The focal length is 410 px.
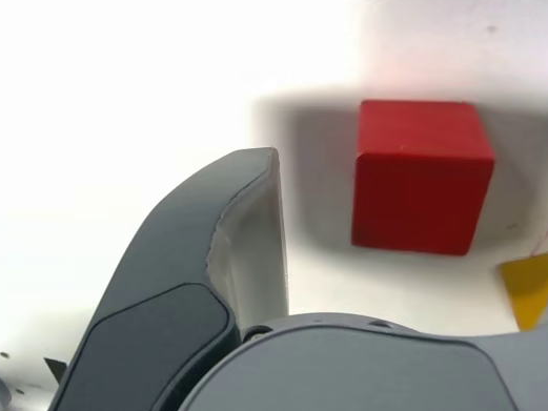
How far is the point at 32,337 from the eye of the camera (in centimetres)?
32.7

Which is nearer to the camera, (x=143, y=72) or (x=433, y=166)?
(x=433, y=166)

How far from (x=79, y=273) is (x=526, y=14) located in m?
0.27

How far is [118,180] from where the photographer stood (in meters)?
0.21

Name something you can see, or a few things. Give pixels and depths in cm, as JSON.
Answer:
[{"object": "red cube", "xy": [422, 190], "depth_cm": 12.2}, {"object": "yellow cube", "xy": [535, 288], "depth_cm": 19.3}]

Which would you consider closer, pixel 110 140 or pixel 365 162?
pixel 365 162

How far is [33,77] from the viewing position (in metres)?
0.18

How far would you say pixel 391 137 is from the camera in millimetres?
127

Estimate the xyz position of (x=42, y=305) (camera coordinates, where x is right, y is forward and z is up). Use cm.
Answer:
(-16.5, 29.4, -7.1)

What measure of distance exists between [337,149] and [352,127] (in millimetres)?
12

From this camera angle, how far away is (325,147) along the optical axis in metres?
0.17

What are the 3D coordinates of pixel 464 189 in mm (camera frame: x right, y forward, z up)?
(55, 119, 5)

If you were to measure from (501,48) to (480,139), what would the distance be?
1.46 inches

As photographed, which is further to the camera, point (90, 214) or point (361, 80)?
point (90, 214)

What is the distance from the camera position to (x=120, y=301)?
7.4 cm

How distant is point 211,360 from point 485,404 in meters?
0.04

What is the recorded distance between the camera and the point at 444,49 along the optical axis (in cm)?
13.8

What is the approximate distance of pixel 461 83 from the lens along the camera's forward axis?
144 millimetres
